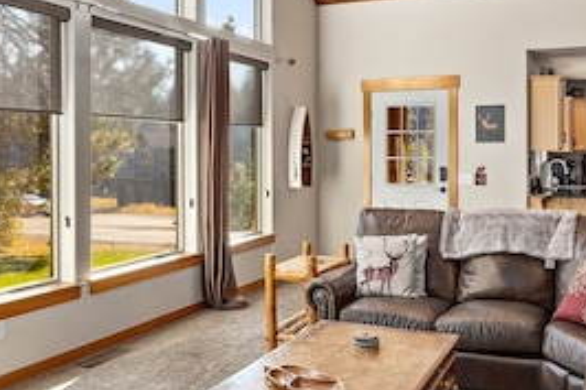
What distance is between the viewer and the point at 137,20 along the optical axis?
15.8ft

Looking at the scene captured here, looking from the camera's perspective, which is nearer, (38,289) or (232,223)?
(38,289)

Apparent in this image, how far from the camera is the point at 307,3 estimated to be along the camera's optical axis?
290 inches

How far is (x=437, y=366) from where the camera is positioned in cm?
263

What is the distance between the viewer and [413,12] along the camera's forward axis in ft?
23.1

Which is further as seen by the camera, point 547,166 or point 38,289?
point 547,166

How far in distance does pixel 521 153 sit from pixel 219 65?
3270mm

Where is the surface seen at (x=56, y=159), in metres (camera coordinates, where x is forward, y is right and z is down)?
(4.34, -1.56, -0.25)

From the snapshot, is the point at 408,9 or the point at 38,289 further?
the point at 408,9

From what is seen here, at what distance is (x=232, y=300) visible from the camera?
5.69m

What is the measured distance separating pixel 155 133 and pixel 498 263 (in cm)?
290

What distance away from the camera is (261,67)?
655 cm

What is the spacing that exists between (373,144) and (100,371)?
423 cm

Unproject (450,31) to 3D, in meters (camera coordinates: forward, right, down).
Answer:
(6.85, 1.75, -1.81)

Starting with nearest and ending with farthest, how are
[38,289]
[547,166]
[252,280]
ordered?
[38,289], [252,280], [547,166]

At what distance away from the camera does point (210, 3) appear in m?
5.80

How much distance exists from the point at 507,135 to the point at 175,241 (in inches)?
142

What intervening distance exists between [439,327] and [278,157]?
360 centimetres

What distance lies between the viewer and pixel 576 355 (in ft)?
10.1

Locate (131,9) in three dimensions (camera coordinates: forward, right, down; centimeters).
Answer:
(475, -119, -139)

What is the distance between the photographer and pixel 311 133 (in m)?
7.33

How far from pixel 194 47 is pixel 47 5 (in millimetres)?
1588

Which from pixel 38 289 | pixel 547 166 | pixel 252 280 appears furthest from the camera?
pixel 547 166
